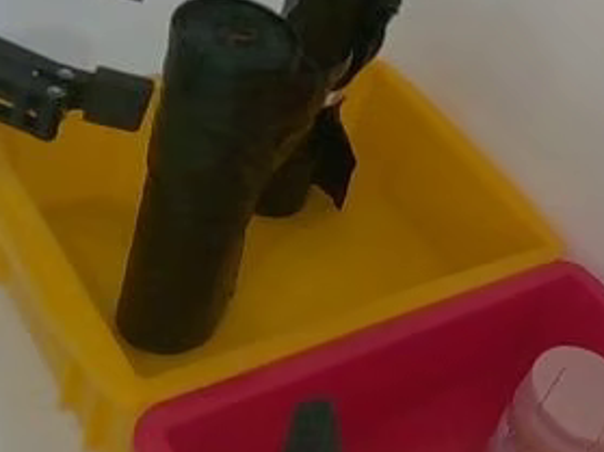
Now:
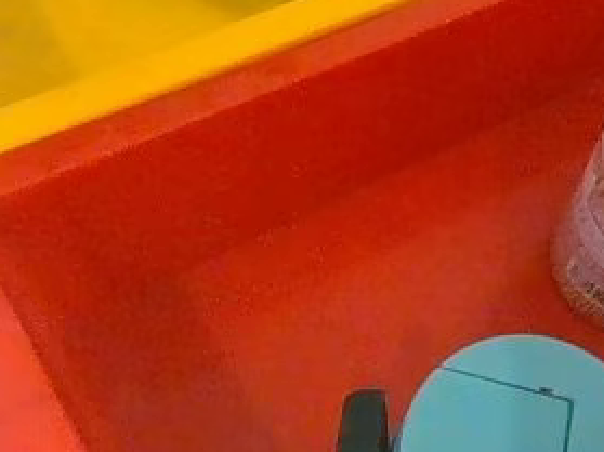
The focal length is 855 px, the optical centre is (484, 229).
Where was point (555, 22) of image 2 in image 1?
[476, 333]
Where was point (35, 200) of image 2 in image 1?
[194, 426]
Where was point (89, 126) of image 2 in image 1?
[227, 383]
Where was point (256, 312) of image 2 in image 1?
out of view
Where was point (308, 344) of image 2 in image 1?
out of view
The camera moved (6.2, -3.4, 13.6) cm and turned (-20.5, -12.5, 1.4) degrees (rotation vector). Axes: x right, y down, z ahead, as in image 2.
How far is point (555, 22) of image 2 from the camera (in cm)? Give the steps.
In image 1: (476, 333)
Lens distortion: small
Corrected for the turn = (476, 333) rotated by (20.5, 12.5, -1.4) degrees = (668, 18)
Disparity in x = 668 − 555 = 113 px
Pixels from centre = 668 − 484 = 184 px
Depth = (focal length × move right − pixels from centre × move ahead) ÷ disparity = (855 × 6.2 − 184 × 13.6) ÷ 113 = (5301 − 2502.4) ÷ 113 = 2798.6 ÷ 113 = 24.8 cm
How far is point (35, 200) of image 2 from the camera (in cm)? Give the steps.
In image 1: (194, 426)
Lens distortion: small
Corrected for the turn = (194, 426) rotated by (20.5, 12.5, -1.4) degrees = (396, 117)
Disparity in x = 396 − 35 = 361 px
Pixels from centre = 396 − 484 = -88 px
Depth = (focal length × move right − pixels from centre × move ahead) ÷ disparity = (855 × 6.2 − (-88) × 13.6) ÷ 361 = (5301 − (-1196.8)) ÷ 361 = 6497.8 ÷ 361 = 18.0 cm
